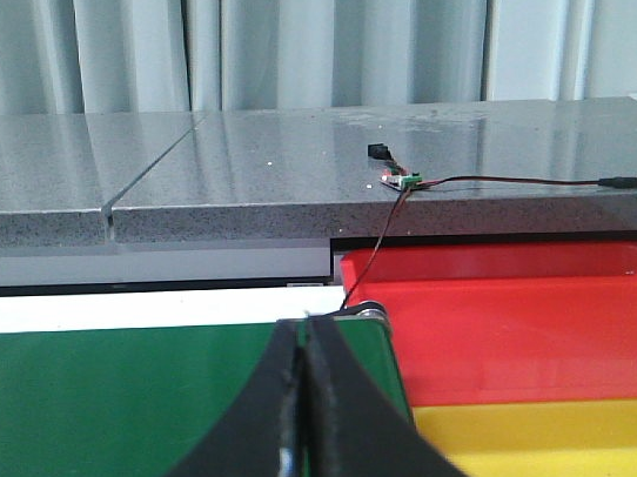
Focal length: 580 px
Query: If you stood behind the camera looking the way it points, which hand would be on the side of the red tray at (498, 323): right or left?
Result: right
Query: With col = int(2 * x / width), which index would the red tray at (498, 323) get, column 0 or column 1?
Result: column 1
